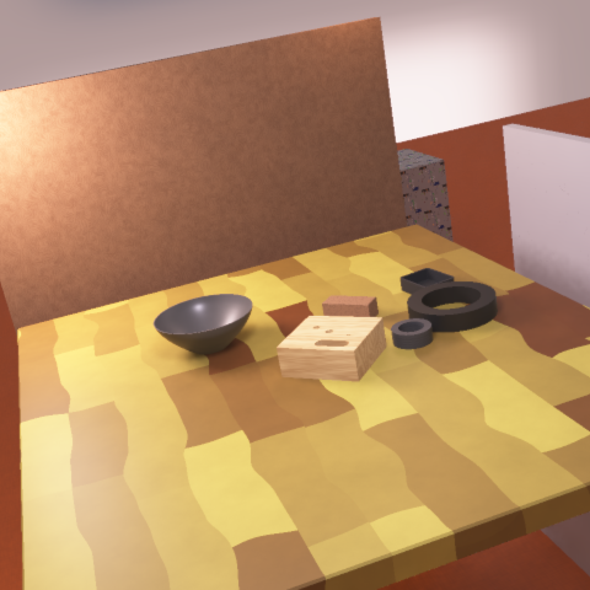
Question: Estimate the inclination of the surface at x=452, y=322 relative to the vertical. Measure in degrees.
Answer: Roughly 0 deg

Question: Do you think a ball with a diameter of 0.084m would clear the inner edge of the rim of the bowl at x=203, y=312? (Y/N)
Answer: Y

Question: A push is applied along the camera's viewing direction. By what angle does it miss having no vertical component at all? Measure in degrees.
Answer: Roughly 20 deg

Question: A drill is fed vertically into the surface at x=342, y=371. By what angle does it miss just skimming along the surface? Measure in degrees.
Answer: Roughly 0 deg

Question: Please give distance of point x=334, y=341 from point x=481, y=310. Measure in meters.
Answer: Roughly 0.195m

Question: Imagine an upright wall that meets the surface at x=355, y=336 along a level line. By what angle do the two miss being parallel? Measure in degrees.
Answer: Roughly 89 deg

